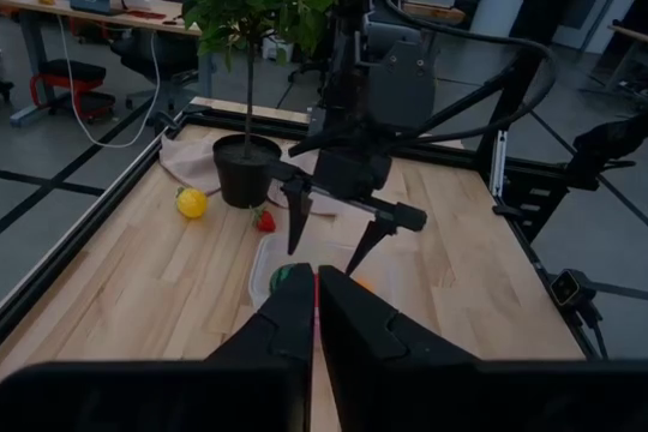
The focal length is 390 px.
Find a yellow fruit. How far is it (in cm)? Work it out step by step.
Pixel: (191, 198)
Opposite edges: (177, 202), (207, 202)
Apparent size = 207 - 177 = 30 px
Physical size: about 5.0 cm
Distance from the camera = focal length * physical size / apparent size = 390 * 5.0 / 30 = 65.0 cm
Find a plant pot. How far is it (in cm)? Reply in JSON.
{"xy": [243, 173], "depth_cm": 64.6}
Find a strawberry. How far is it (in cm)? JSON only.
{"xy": [263, 222], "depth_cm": 65.0}
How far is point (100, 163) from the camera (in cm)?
232.7
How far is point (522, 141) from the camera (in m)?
3.376
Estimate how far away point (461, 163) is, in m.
0.946
